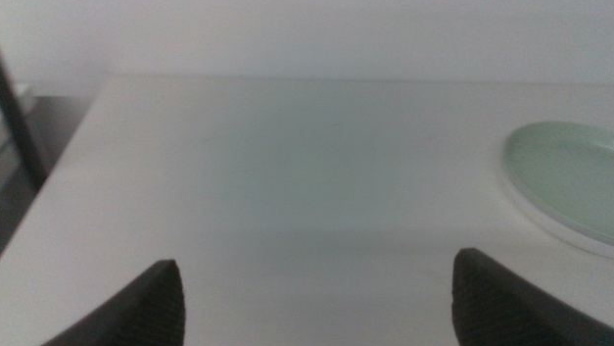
Q: Depth of the mint bowl at (572, 180) from the viewer, in centimetres?
A: Around 47.7 cm.
Q: I'd like the distance from the camera to the spot at (118, 309). I need it in centimetres.
A: Around 8.9 cm.
Q: For my depth test, please say which of the spot at (124, 322) and the spot at (371, 273) is the farther object.
A: The spot at (371, 273).
Q: distance from camera to the spot at (37, 277), in centimetres?
A: Around 33.2 cm.
Q: What's the distance to the spot at (229, 271) from the camera position, in centimetres?
A: Around 34.5 cm.
Q: I want to know how far the mint bowl at (572, 180) is from the spot at (475, 215). I need it in centimetres.
A: Around 14.2 cm.
Q: From the spot at (37, 277), how far is the spot at (118, 309), in centimetres?
A: Around 29.6 cm.
